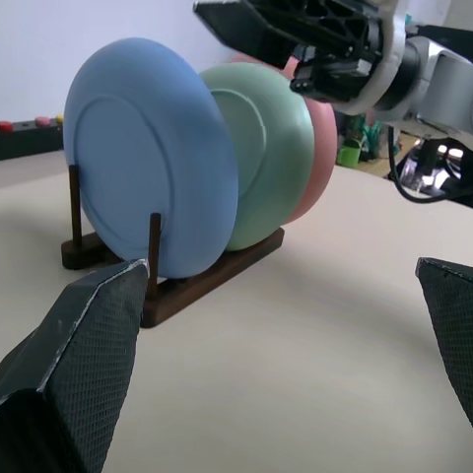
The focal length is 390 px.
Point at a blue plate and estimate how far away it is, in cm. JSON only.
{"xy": [147, 140], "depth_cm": 24.7}
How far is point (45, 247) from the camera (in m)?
0.356
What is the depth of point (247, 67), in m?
0.333
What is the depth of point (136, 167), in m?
0.264
